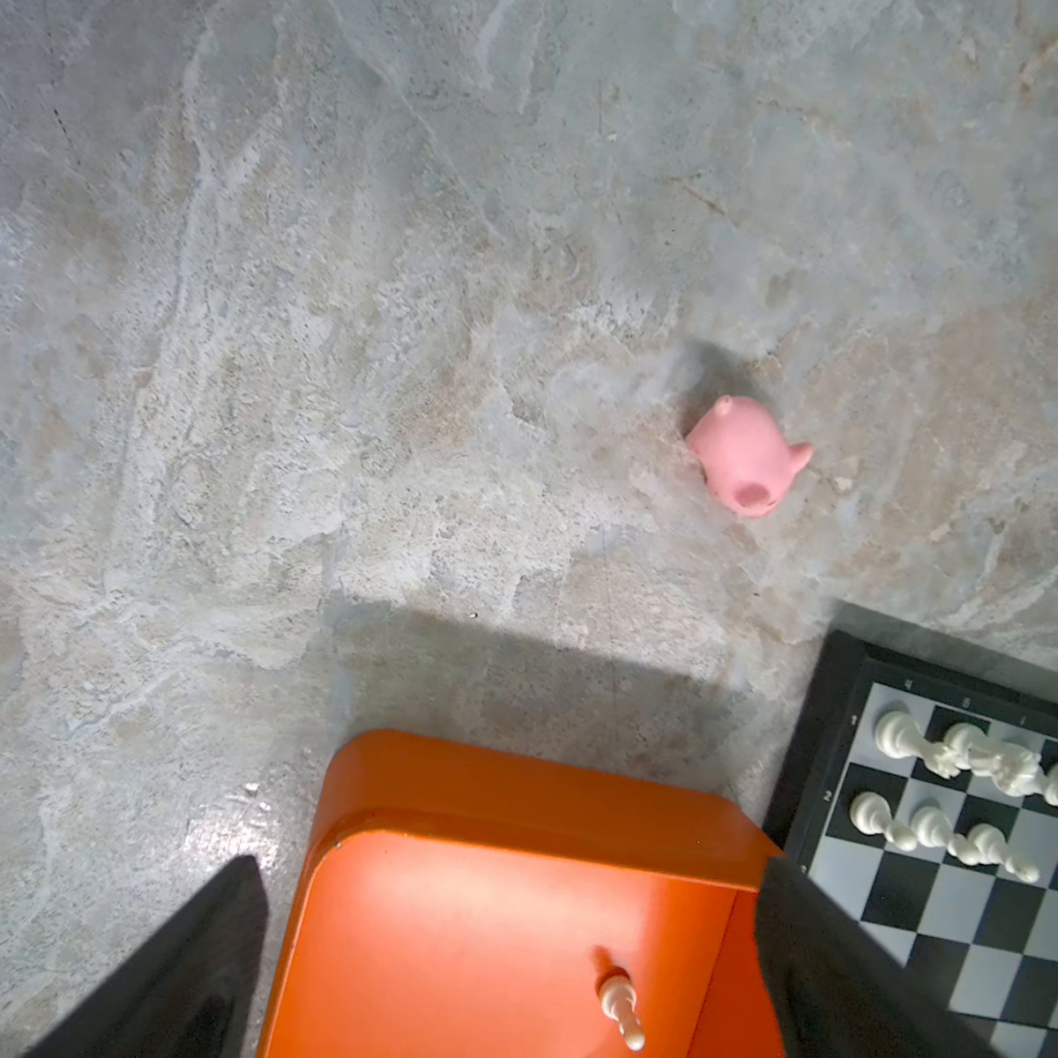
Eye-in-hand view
What's the depth to the white pawn at (870, 809)? Answer in centimetres. Return JSON. -> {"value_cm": 24.7}
The pink pig toy width? Answer in centimetres. Return JSON. -> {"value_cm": 4.0}
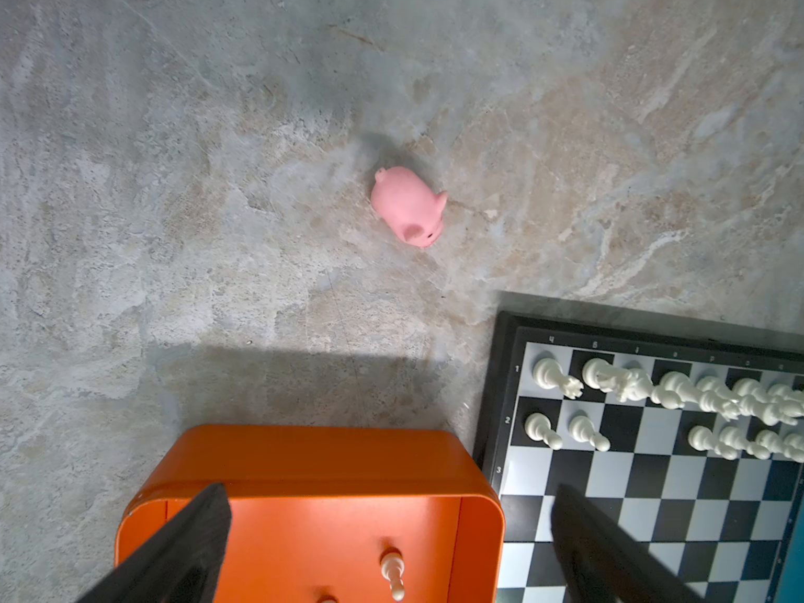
What's the depth to the white pawn at (582, 431)? Answer in centimetres. Return JSON. -> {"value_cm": 22.7}
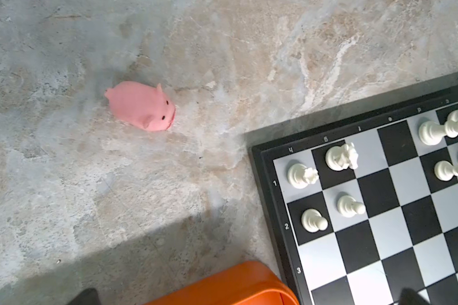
What's the depth to the white pawn at (349, 207)? Answer in centimetres. Return JSON. -> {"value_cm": 24.1}
